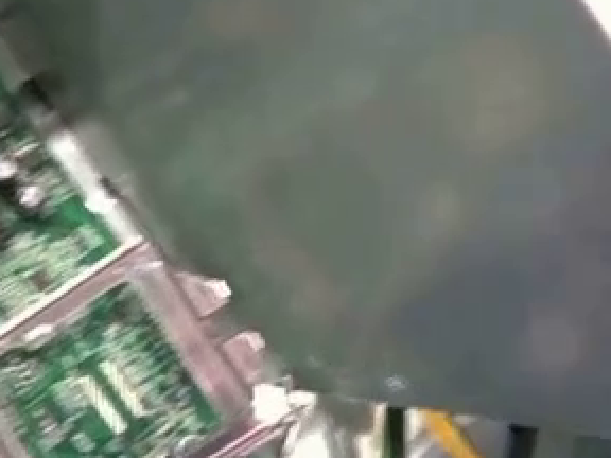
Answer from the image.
Is pixel column 482, row 270 nearer than 0.053 meters to the camera or not? -> no
Is pixel column 582, row 5 nearer than 0.1 meters to the camera or not? -> yes
Is pixel column 24, row 306 nearer than 0.4 meters to the camera or not? -> yes
Is pixel column 450, row 87 nearer than 0.04 meters to the camera or not? -> no
Is pixel column 60, row 11 nearer than 0.2 meters to the camera or not? -> yes
Is pixel column 281, row 49 nearer than 0.2 meters to the camera or not? -> yes
Estimate the camera's range to pixel column 274, row 45. -> 0.105 meters
